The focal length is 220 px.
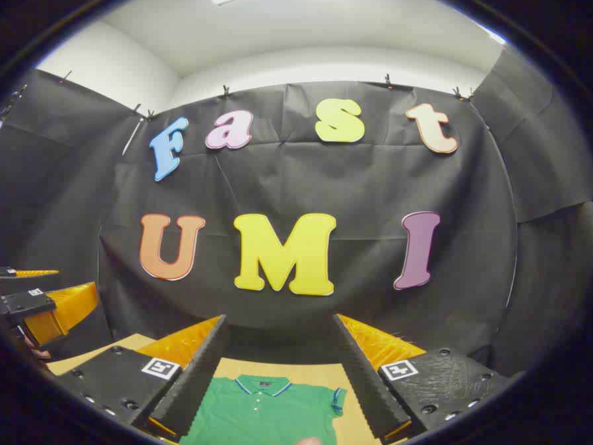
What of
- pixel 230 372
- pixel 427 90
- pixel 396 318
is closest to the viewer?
pixel 230 372

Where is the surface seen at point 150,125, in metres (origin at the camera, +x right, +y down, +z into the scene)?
(-0.982, -0.760, 1.039)

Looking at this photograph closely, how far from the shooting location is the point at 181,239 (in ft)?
2.46

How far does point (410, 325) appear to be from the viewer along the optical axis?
616 millimetres

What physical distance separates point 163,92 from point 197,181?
249.8cm

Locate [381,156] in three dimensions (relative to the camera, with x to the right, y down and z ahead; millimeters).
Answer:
(339, -295, 752)

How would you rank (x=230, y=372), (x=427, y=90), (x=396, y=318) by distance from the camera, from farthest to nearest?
(x=427, y=90) → (x=396, y=318) → (x=230, y=372)

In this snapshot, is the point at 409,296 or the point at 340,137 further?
the point at 340,137

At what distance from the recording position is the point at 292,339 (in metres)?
0.66

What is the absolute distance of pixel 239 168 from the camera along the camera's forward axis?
2.667ft

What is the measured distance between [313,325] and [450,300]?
0.53 m

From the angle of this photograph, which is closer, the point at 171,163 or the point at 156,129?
the point at 171,163

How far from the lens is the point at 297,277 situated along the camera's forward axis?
0.69 m

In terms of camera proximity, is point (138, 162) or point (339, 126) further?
point (138, 162)

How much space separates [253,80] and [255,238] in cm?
221.7

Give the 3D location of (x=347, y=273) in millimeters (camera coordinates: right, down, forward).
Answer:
(170, 190, 668)

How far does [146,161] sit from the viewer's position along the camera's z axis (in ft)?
2.97

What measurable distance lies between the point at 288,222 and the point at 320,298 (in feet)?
1.03

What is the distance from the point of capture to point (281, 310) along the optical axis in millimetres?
675

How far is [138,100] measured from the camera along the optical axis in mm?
1567

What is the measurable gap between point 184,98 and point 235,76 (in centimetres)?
73.2

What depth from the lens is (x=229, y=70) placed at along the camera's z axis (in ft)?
6.41

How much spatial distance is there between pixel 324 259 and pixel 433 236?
1.336ft
